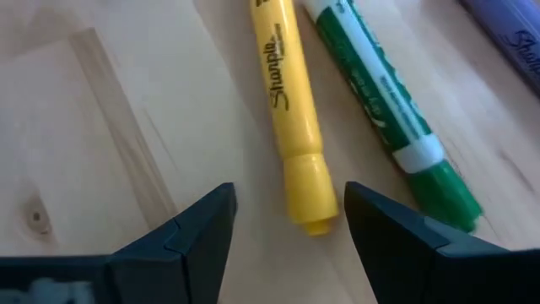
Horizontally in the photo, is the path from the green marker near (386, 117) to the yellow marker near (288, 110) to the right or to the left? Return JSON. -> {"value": "left"}
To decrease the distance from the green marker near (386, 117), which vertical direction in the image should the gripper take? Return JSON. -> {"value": "up"}
